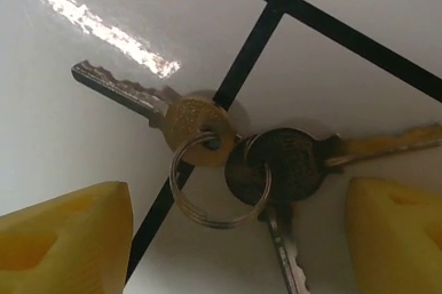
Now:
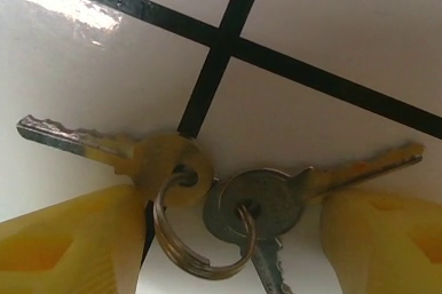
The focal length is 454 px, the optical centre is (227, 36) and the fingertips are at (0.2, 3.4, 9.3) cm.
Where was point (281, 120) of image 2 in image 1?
[319, 82]
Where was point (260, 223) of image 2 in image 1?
[280, 184]
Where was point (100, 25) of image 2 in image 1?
out of view
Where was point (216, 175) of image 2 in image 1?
[247, 132]
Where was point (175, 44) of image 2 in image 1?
out of view
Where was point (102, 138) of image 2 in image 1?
[143, 93]
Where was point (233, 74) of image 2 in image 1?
[283, 31]
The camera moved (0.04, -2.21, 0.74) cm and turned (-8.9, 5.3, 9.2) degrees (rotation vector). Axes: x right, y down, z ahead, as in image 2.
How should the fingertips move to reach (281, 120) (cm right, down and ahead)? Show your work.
Same point in image 1: (319, 82)
Lens distortion: small
Corrected for the turn = (319, 82) rotated by (8.9, -5.3, -9.2) degrees = (276, 0)
Parallax in y = 0 − 120 = -120 px
Pixels from centre = 0 − 36 = -36 px
Depth = (focal length × move down − pixels from centre × move ahead) / parallax = (454 × (-2.21) − (-36) × 0.74) / (-120) = (-1003.34 − (-26.64)) / (-120) = -976.7 / (-120) = 8.1 cm
Right of the camera = (x − centre x) × depth / focal length = (281 − 227) × 8.1 / 454 = 1.0 cm
Down from the camera = (y − centre y) × depth / focal length = (120 − 36) × 8.1 / 454 = 1.5 cm
From the fingertips = (right, down, depth) − fingertips = (1.0, 1.5, 8.1) − (0.2, 3.4, 9.3) = (0.8, -1.9, -1.2) cm
Between the fingers? no
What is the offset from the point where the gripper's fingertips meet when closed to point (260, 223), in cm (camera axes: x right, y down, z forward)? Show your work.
Same point in image 1: (280, 184)
Lens distortion: small
Corrected for the turn = (280, 184) rotated by (8.9, -5.3, -9.2) degrees = (253, 102)
Parallax in y = 102 − 223 = -121 px
Pixels from centre = 102 − 36 = 66 px
Depth = (focal length × move down − pixels from centre × move ahead) / parallax = (454 × (-2.21) − 66 × 0.74) / (-121) = (-1003.34 − 48.84) / (-121) = -1052.18 / (-121) = 8.7 cm
Right of the camera = (x − centre x) × depth / focal length = (260 − 227) × 8.7 / 454 = 0.6 cm
Down from the camera = (y − centre y) × depth / focal length = (223 − 36) × 8.7 / 454 = 3.6 cm
From the fingertips = (right, down, depth) − fingertips = (0.6, 3.6, 8.7) − (0.2, 3.4, 9.3) = (0.4, 0.2, -0.6) cm
Between the fingers? yes
